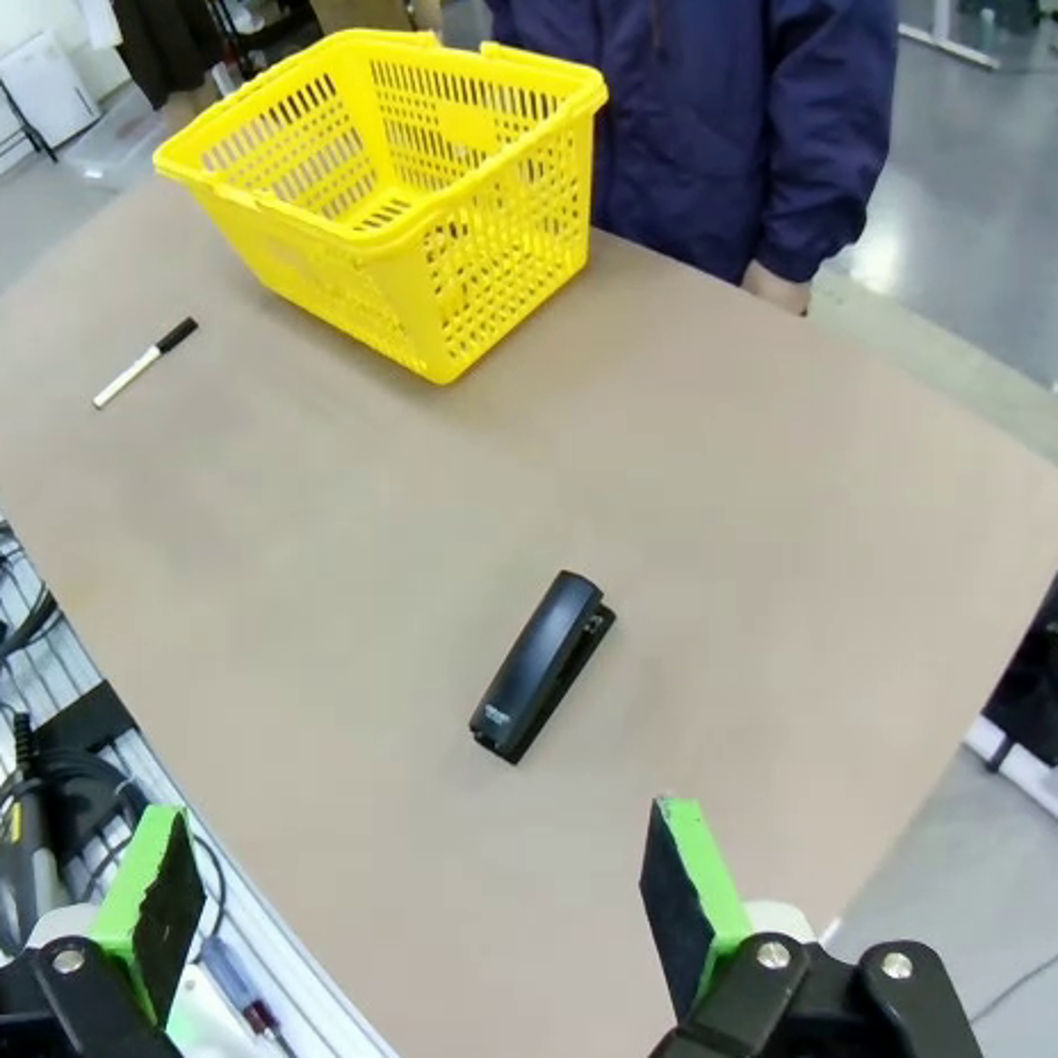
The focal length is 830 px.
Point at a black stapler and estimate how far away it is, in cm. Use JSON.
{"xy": [573, 621], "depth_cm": 48.3}
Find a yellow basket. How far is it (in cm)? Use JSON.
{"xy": [395, 178], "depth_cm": 83.2}
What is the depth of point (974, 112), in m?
2.04
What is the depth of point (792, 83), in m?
0.58
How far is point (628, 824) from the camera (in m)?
0.46
